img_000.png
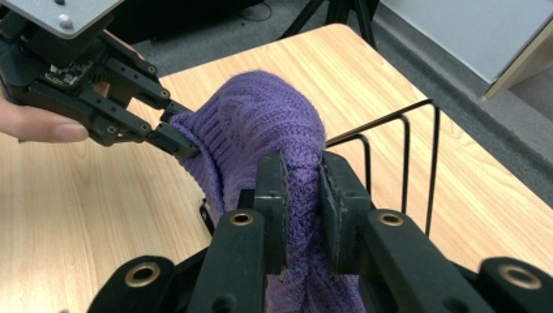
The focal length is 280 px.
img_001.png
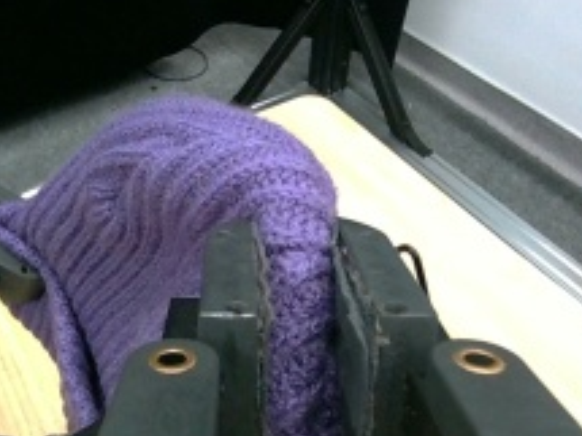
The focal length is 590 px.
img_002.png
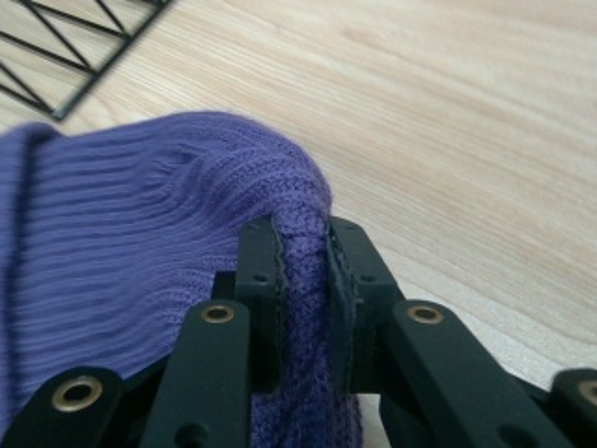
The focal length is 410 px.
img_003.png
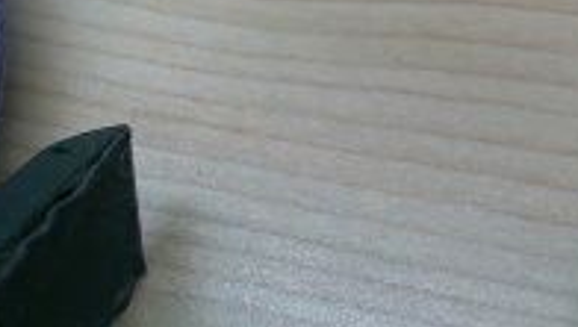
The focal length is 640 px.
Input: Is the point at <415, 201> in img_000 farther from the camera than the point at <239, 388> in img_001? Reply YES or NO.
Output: YES
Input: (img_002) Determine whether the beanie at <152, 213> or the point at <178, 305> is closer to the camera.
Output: point at <178, 305>
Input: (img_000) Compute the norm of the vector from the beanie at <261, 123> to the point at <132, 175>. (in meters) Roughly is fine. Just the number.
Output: 0.27
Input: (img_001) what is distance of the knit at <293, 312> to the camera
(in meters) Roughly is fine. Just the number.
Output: 0.09
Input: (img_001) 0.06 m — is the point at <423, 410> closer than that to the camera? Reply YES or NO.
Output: NO
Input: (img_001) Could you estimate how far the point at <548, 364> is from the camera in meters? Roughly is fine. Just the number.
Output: 0.41
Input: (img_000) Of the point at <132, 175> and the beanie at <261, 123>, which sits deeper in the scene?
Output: point at <132, 175>
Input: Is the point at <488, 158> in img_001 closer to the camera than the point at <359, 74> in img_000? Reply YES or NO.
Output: NO
